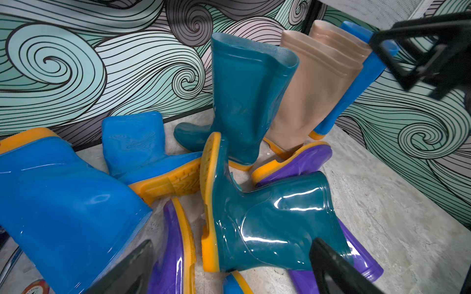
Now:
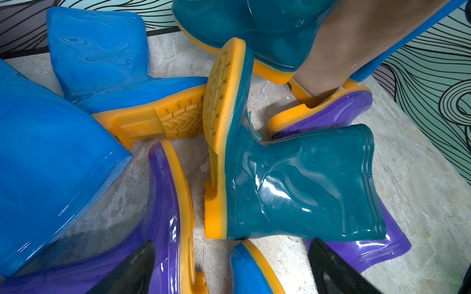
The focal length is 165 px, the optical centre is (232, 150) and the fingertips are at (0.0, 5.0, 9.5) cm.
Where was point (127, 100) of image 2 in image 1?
[150, 173]
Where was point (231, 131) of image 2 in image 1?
[215, 189]
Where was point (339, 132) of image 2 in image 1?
[300, 180]
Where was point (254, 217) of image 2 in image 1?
[239, 251]
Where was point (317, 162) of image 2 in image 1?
[286, 204]
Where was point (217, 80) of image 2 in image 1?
[205, 158]
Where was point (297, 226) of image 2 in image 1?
[275, 257]
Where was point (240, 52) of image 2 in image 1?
[217, 141]
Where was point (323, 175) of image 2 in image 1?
[292, 214]
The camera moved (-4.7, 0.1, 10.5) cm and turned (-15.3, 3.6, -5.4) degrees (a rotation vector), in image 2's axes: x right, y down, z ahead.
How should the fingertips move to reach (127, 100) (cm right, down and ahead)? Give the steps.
Same point in image 1: (150, 173)
Lens distortion: small, but non-square pixels can throw off triangulation
Estimated depth ≈ 22.1 cm
Right of the camera ≈ -14.0 cm
Down from the camera ≈ -6.2 cm
From the fingertips = (right, down, depth) - fingertips = (-14.0, -6.2, 22.1) - (0.0, 5.0, 9.5) = (-14.0, -11.2, 12.6) cm
Between the fingers? no
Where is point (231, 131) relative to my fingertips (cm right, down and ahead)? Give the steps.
Same point in image 1: (215, 189)
Lens distortion: small
Corrected for the turn = (215, 189) rotated by (15.3, -3.6, 5.4) degrees = (203, 142)
Parallax in x = 203 - 231 = -28 px
Pixels from centre = 203 - 232 = -29 px
Depth = (focal length · move right - pixels from centre · move ahead) / parallax = (165 · (-4.7) - (-29) · 10.5) / (-28) = (-775.5 - (-304.5)) / (-28) = -471 / (-28) = 16.8 cm
Right of the camera = (x - centre x) · depth / focal length = (231 - 232) · 16.8 / 165 = -0.1 cm
Down from the camera = (y - centre y) · depth / focal length = (131 - 150) · 16.8 / 165 = -1.9 cm
From the fingertips = (right, down, depth) - fingertips = (-0.1, -1.9, 16.8) - (0.0, 5.0, 9.5) = (-0.1, -6.9, 7.3) cm
Between the fingers? no
